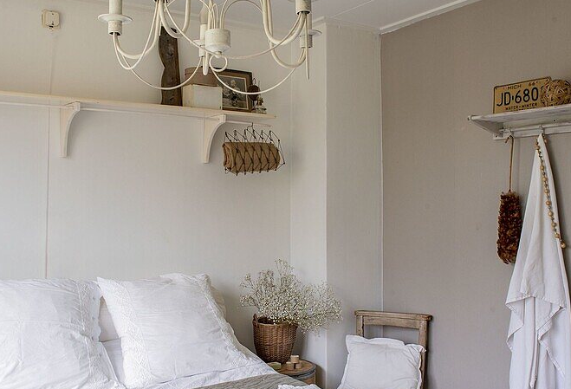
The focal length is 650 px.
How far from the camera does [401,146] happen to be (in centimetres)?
370

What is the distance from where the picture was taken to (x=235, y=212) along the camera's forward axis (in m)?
3.64

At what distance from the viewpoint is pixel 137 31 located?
3346mm

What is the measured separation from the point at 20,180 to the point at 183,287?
0.91 meters

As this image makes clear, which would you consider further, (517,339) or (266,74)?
(266,74)

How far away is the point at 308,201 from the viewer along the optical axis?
3.73 metres

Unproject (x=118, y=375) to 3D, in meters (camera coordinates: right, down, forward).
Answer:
(-0.70, 0.75, 2.66)

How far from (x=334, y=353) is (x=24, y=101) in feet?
6.79

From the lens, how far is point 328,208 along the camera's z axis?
3.60m

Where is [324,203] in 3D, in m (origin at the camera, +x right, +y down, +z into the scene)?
(0.21, 0.05, 3.60)

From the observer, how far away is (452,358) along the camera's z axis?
3.38 m

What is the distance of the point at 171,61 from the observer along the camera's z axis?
3.31 meters

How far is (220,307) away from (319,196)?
2.92ft

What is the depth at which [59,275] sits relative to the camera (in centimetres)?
307

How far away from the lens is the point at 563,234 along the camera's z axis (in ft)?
9.55

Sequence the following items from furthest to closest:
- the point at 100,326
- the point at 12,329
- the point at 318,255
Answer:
the point at 318,255
the point at 100,326
the point at 12,329

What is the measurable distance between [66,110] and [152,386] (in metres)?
1.35

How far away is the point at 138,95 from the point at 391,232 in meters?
1.60

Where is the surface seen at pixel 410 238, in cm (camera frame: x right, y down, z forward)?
(69, 25, 363)

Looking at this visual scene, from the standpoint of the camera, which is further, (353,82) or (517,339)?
(353,82)

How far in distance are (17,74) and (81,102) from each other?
1.16 ft

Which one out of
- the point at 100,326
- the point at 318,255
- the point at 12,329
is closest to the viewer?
the point at 12,329

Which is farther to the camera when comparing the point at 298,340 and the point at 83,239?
the point at 298,340
